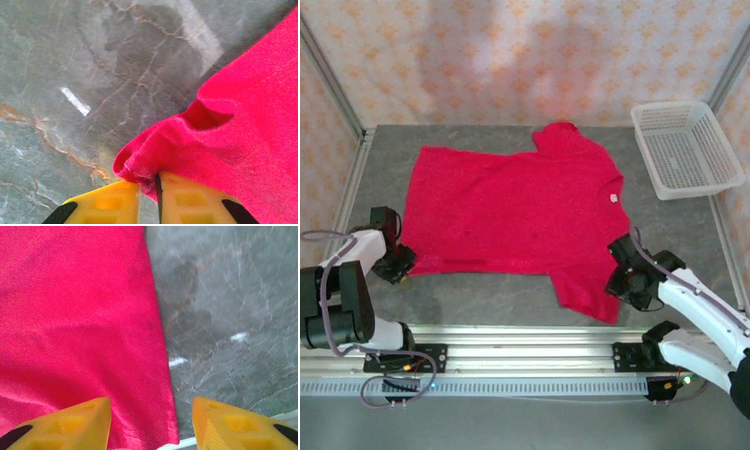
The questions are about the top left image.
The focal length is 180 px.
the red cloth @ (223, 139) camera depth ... 8 cm
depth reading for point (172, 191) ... 7 cm
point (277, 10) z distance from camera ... 7 cm
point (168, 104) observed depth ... 8 cm
